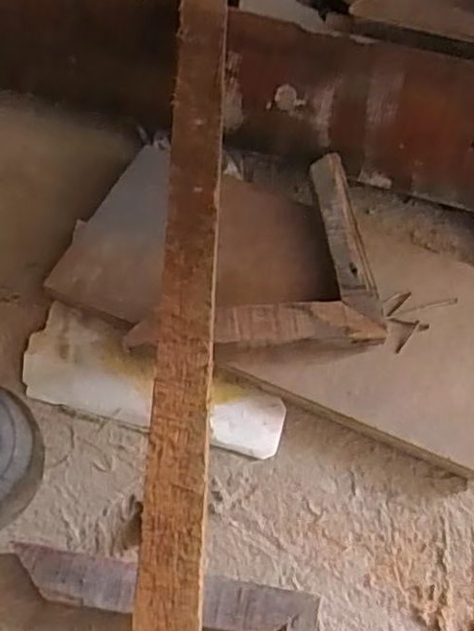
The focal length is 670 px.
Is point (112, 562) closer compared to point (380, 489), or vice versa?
point (112, 562)

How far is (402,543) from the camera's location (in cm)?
46.8

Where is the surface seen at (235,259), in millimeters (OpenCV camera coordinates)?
(-2, -46, 570)

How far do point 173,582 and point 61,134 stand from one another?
1.512 feet

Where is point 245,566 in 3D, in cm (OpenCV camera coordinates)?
(0.6, 17.3, 45.7)

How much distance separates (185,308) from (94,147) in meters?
0.278

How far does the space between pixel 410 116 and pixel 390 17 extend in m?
0.089

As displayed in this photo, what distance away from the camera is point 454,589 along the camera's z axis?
1.485 ft

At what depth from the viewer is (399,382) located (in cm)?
51.4

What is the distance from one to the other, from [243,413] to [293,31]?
357mm

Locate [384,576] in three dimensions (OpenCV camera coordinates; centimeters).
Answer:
(10.1, 18.0, 45.6)

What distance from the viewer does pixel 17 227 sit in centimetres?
60.6

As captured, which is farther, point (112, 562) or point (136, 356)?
point (136, 356)

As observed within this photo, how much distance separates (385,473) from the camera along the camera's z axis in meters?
0.493

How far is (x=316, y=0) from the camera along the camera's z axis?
747 mm

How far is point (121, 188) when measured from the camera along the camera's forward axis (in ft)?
1.975

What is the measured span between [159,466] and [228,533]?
0.324 ft

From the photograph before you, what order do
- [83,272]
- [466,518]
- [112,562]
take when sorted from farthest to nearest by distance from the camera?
[83,272], [466,518], [112,562]

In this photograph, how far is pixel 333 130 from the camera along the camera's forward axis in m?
0.622

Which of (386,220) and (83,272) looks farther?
(386,220)

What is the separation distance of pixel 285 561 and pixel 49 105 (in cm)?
48.5

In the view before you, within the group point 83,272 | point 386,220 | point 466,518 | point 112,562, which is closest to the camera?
point 112,562

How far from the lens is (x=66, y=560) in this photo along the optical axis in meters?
0.430
